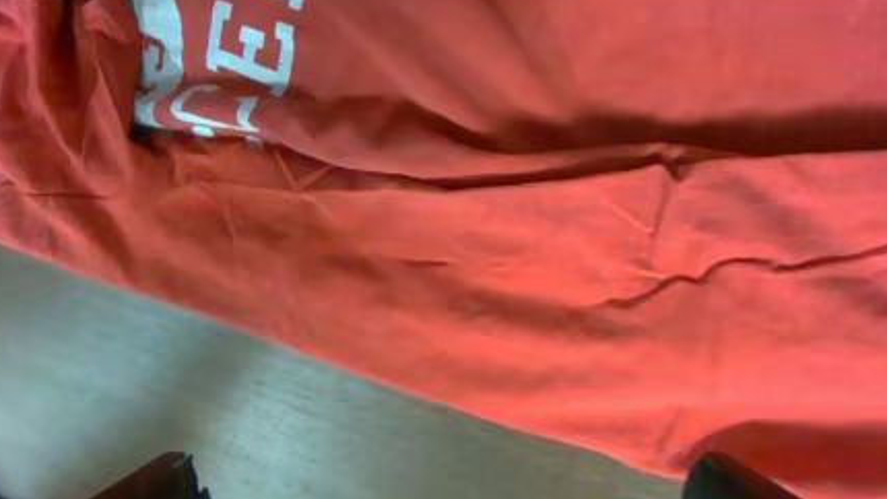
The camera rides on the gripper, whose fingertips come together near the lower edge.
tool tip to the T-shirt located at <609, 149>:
17.7 cm.
